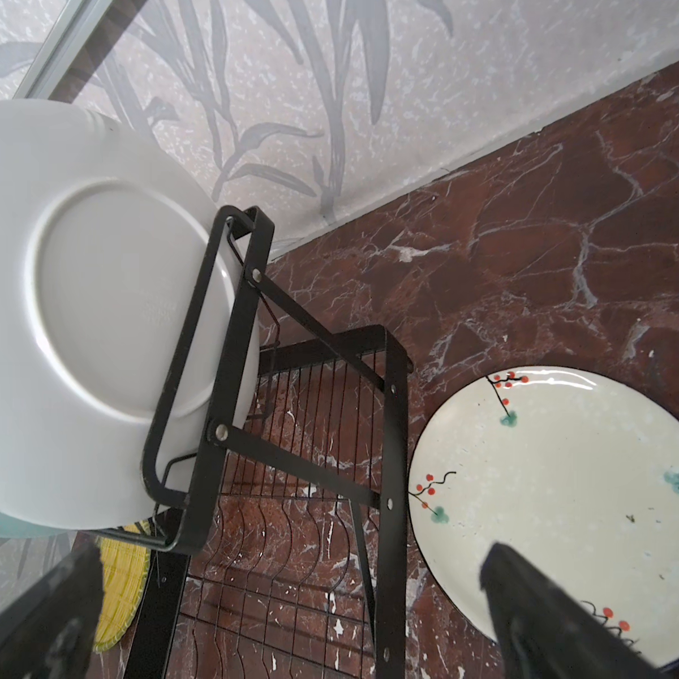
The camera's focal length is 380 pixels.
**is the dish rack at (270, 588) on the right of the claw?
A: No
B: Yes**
A

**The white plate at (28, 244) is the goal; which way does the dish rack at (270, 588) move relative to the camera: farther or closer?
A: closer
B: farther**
A

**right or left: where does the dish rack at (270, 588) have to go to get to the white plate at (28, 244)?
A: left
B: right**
A

